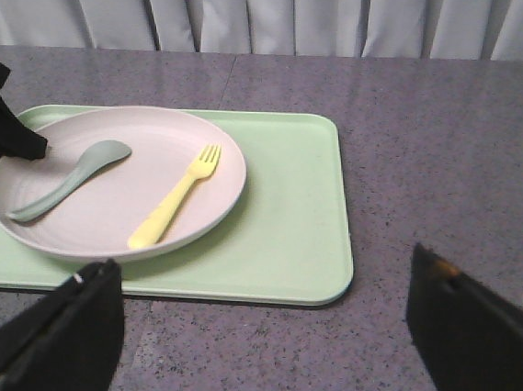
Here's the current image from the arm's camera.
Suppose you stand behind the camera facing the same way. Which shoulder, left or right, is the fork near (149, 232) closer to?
Left
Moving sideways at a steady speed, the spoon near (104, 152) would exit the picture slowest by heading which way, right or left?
Right
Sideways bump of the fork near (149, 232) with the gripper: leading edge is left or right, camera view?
Left
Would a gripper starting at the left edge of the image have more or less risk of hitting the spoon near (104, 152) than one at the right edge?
More
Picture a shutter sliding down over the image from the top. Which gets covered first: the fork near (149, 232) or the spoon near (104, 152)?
The spoon
